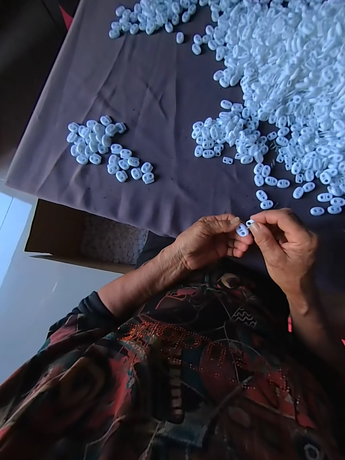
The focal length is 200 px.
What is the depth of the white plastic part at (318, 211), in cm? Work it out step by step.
Edges: (310, 211), (324, 211)
True size ~ 2.6 cm
Size in the image = 324 - 310 = 14 px
Distance = focal length * true size / size in the image = 200 * 2.6 / 14 = 37.1 cm
